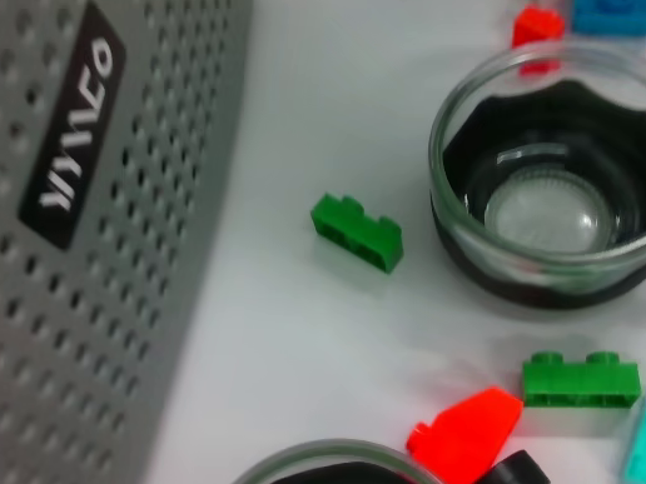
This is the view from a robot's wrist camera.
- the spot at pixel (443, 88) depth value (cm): 28.8
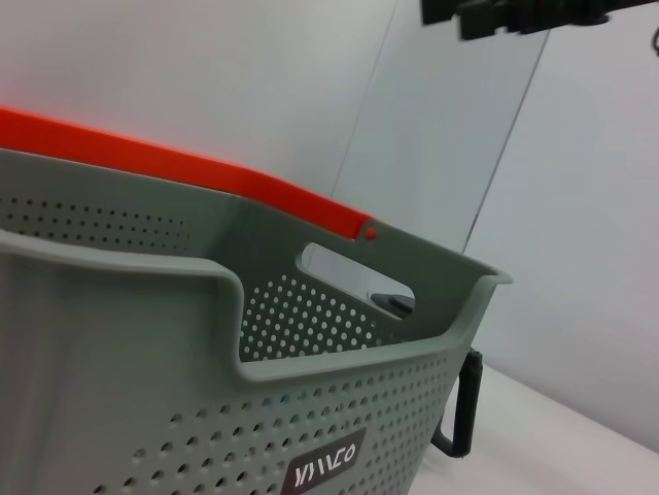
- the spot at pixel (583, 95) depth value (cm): 88.8
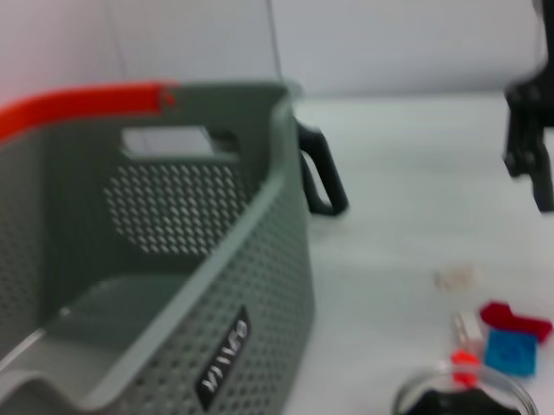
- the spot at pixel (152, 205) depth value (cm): 50.6
